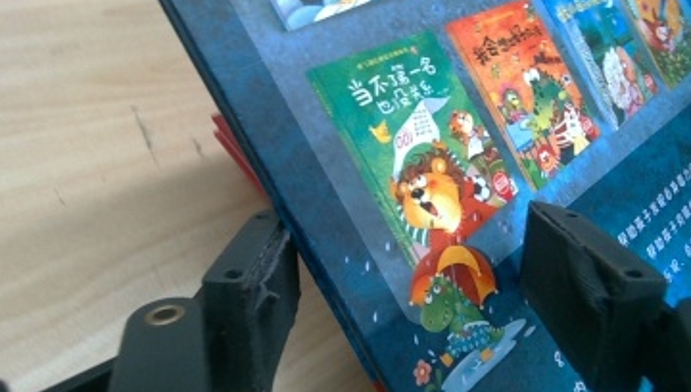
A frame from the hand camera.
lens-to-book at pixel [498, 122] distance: 106 millimetres
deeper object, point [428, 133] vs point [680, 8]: point [680, 8]
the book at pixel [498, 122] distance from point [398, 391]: 69 millimetres
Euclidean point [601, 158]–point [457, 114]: 58 millimetres
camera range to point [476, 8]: 115 millimetres
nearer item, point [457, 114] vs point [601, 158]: point [457, 114]
